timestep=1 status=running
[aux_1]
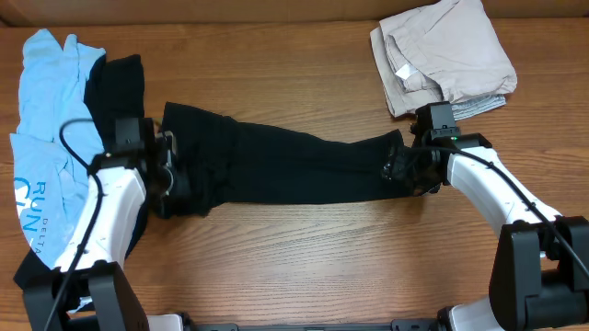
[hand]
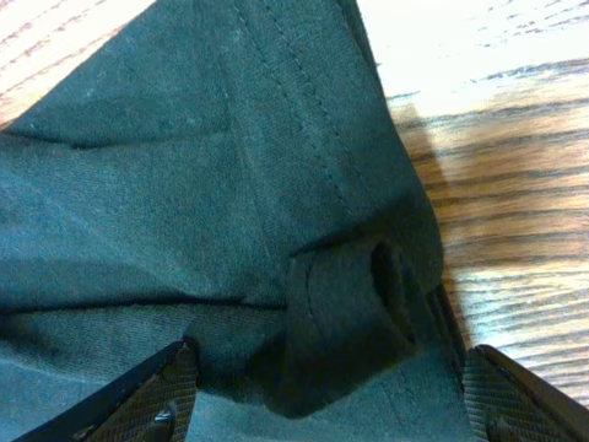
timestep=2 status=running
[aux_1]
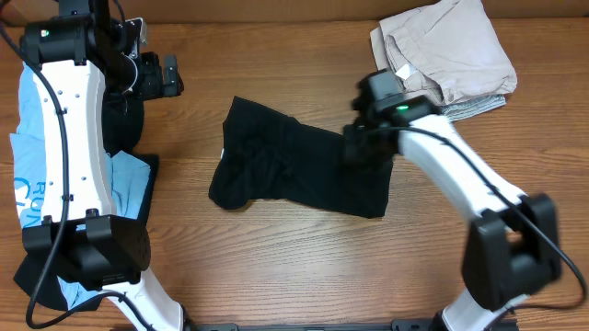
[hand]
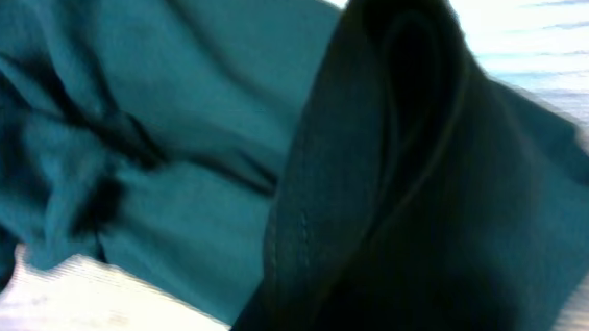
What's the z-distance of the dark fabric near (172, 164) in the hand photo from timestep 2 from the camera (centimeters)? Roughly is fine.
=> approx. 19 cm
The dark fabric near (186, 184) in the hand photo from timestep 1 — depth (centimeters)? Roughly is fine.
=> approx. 12 cm
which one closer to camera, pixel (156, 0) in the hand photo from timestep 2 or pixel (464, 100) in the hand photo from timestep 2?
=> pixel (464, 100) in the hand photo from timestep 2
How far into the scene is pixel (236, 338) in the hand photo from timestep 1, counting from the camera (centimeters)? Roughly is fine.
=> approx. 12 cm
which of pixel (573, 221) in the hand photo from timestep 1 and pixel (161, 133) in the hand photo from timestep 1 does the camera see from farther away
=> pixel (161, 133) in the hand photo from timestep 1
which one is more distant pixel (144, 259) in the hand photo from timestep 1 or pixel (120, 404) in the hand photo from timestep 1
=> pixel (144, 259) in the hand photo from timestep 1
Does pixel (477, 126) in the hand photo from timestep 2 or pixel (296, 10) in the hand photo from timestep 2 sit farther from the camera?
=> pixel (296, 10) in the hand photo from timestep 2
